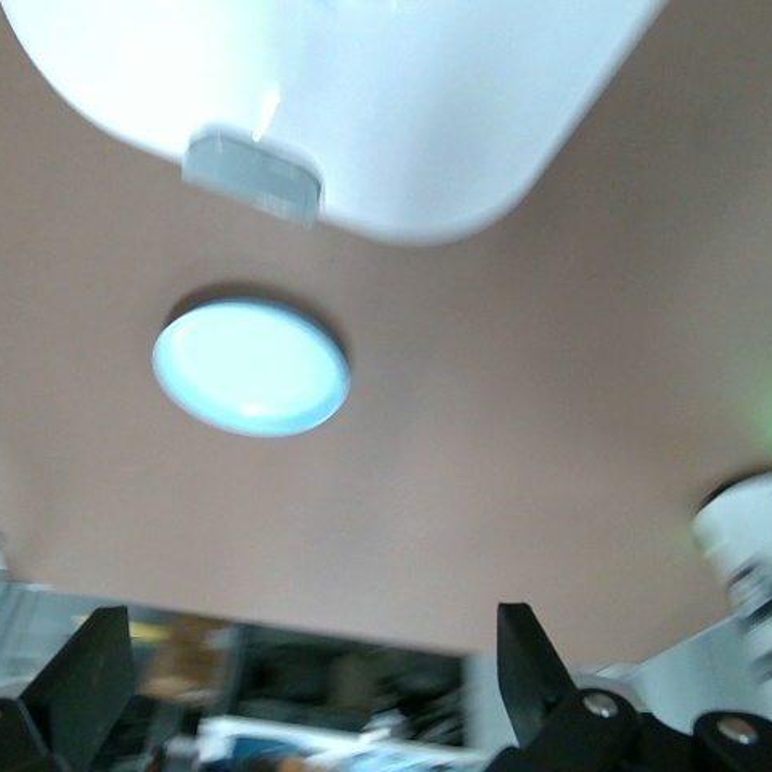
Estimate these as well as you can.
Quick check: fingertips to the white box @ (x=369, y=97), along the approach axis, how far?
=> Approx. 121 millimeters
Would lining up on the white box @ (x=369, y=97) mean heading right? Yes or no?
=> Yes
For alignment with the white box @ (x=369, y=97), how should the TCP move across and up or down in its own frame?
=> 18 millimeters right and 171 millimeters up
